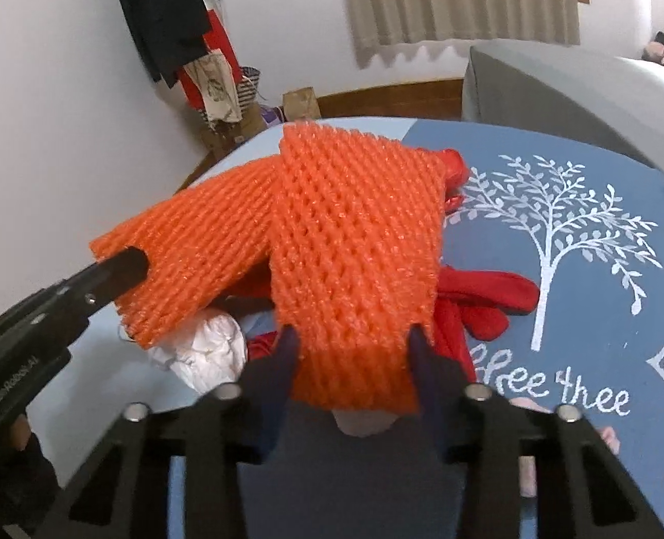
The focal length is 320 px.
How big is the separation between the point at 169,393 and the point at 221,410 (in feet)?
0.487

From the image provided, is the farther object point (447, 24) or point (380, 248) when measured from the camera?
point (447, 24)

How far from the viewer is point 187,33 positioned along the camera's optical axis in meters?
0.794

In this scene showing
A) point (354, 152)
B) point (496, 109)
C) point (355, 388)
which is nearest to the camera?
point (355, 388)

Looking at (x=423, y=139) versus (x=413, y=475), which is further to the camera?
(x=423, y=139)

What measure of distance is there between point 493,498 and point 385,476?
96mm

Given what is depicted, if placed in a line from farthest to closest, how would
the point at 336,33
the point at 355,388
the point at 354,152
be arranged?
the point at 336,33
the point at 354,152
the point at 355,388

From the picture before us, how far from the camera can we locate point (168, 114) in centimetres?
125.1

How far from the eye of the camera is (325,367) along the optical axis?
4.70 inches

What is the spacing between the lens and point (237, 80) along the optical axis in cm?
121.5

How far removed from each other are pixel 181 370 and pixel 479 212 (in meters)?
0.240

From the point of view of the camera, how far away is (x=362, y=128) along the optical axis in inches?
15.23

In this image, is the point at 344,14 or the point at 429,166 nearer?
the point at 429,166

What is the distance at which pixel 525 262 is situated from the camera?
0.182 m

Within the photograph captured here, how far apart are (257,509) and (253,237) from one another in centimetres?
14.5

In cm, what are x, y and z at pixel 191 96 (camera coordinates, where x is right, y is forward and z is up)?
(-61.6, 110.2, 72.5)

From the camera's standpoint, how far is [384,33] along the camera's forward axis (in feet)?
4.787

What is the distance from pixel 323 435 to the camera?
145 mm

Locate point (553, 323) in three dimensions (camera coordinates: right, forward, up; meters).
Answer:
(0.127, 0.148, -0.033)

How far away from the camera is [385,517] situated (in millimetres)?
108

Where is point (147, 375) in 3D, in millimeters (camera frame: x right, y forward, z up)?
(-138, 196, -80)

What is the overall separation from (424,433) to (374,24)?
2.017 meters

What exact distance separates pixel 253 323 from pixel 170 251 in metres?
0.083
